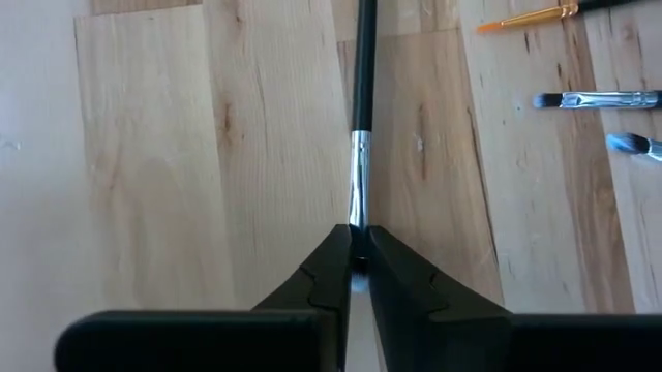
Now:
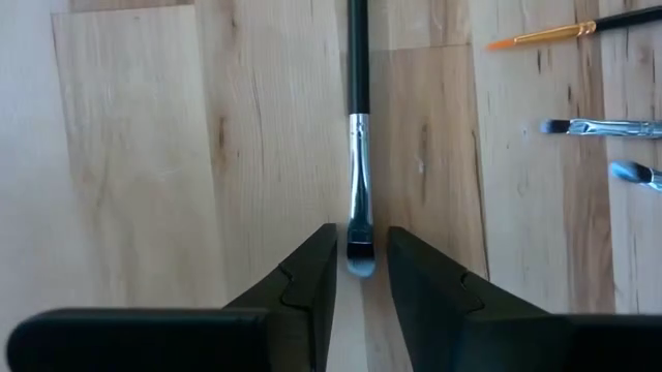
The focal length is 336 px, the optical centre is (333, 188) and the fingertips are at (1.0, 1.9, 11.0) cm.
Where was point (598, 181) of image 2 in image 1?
[597, 153]
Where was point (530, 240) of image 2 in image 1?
[534, 213]
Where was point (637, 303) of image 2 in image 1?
[653, 278]
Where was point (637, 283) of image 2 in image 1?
[650, 257]
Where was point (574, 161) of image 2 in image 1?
[571, 134]
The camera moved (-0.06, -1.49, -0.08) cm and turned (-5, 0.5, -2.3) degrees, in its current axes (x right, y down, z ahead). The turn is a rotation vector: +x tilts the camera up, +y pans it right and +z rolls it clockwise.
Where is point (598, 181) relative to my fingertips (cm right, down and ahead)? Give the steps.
In image 1: (597, 153)
Lens distortion: small
Without the rotation = (597, 153) rotated by (5, -0.5, 2.3) degrees = (597, 134)
Shift in y = 134 - 181 = -47 px
Pixels from centre = 134 - 188 = -54 px
Depth = (focal length * move down - pixels from centre * move ahead) / shift = (336 * (-1.49) - (-54) * (-0.08)) / (-47) = (-500.64 - 4.32) / (-47) = -504.96 / (-47) = 10.7 cm
Right of the camera ~ 8.6 cm
Down from the camera ~ -0.2 cm
Offset = (right, down, depth) - fingertips = (8.6, -0.2, 10.7) - (1.0, 1.9, 11.0) = (7.6, -2.1, -0.3) cm
Would closing now pinch that exact spot? no
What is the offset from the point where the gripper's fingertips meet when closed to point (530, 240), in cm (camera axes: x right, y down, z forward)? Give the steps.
In image 1: (534, 213)
Lens distortion: small
Without the rotation = (534, 213) rotated by (5, -0.5, 2.3) degrees = (529, 191)
Shift in y = 191 - 240 = -49 px
Pixels from centre = 191 - 188 = 3 px
Depth = (focal length * move down - pixels from centre * move ahead) / shift = (336 * (-1.49) - 3 * (-0.08)) / (-49) = (-500.64 - (-0.24)) / (-49) = -500.4 / (-49) = 10.2 cm
Right of the camera = (x - centre x) * depth / focal length = (530 - 333) * 10.2 / 336 = 6.0 cm
Down from the camera = (y - centre y) * depth / focal length = (240 - 188) * 10.2 / 336 = 1.6 cm
Offset = (right, down, depth) - fingertips = (6.0, 1.6, 10.2) - (1.0, 1.9, 11.0) = (5.0, -0.3, -0.8) cm
Would closing now pinch that exact spot? no
